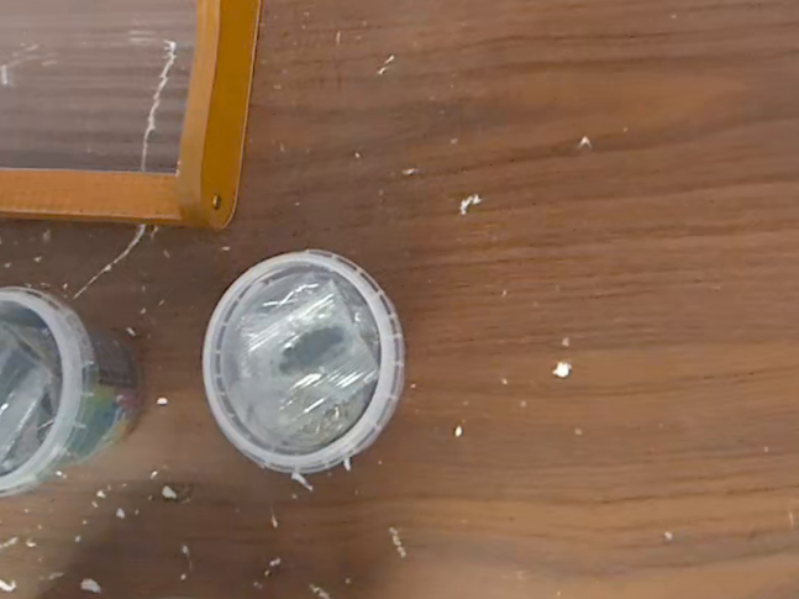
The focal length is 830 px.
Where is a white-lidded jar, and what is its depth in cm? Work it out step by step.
Position in the image: (303, 353)
Endpoints: (204, 361), (404, 361)
Span in the image = 404 - 204 = 200 px
True span ≈ 7.0 cm
Depth = focal length * true span / span in the image = 830 * 7.0 / 200 = 29.1 cm
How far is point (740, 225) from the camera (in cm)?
32.2
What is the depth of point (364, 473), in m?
0.332
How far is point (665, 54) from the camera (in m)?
0.343
